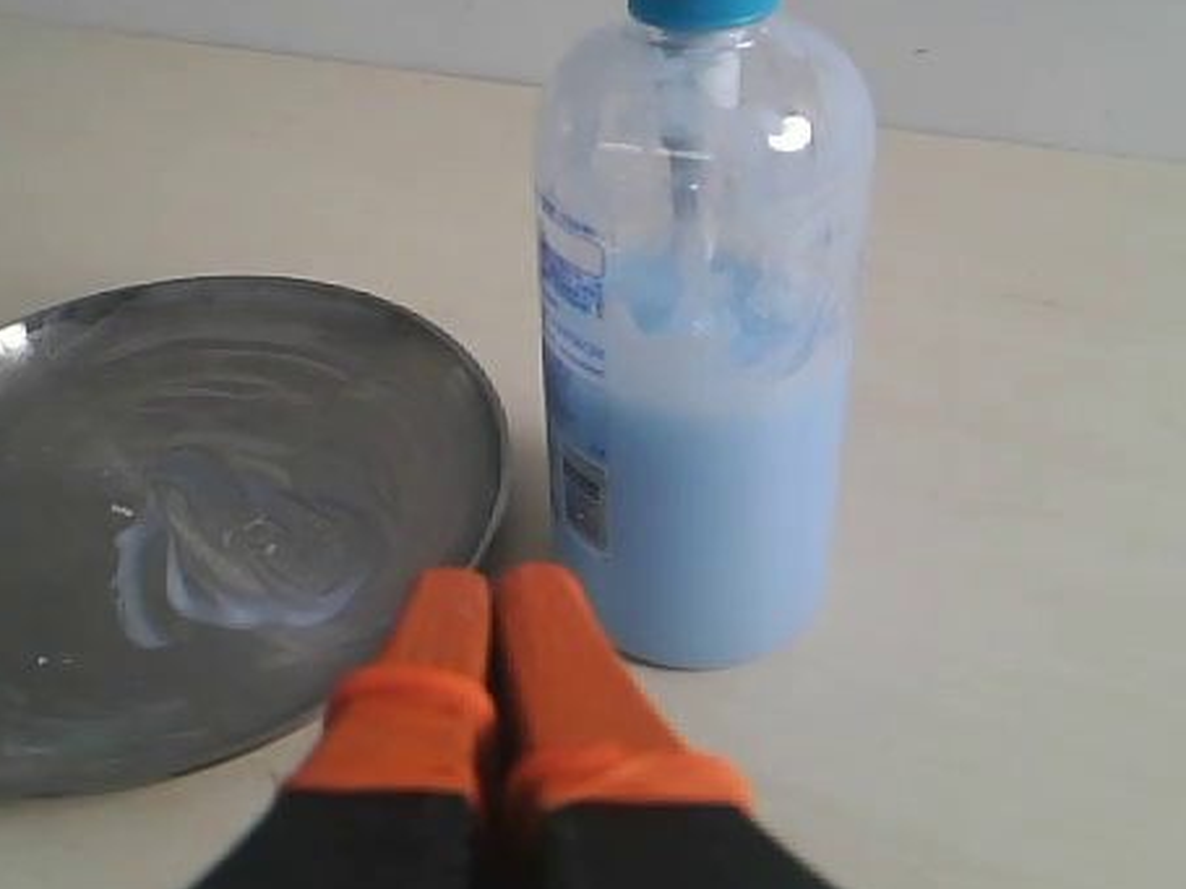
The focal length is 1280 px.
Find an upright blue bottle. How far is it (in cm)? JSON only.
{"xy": [699, 332], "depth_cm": 32.2}
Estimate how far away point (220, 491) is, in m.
0.476
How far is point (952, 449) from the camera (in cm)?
46.7
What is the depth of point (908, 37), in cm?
64.1
